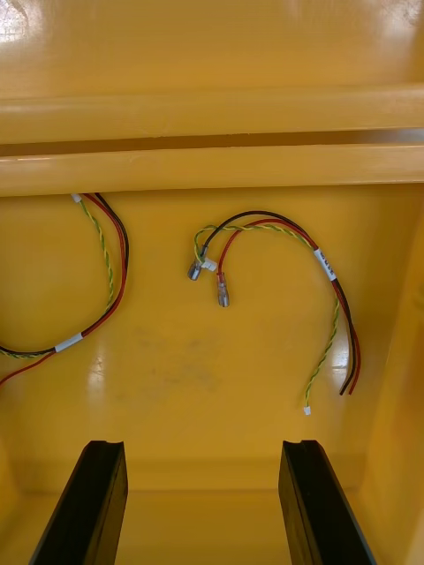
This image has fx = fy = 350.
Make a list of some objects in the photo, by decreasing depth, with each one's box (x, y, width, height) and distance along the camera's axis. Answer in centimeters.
red black wire harness: [201, 210, 160, 186], 25.4 cm
red black wire harness: [0, 192, 130, 194], 20.2 cm
yellow plastic bin: [0, 0, 424, 565], 12.7 cm

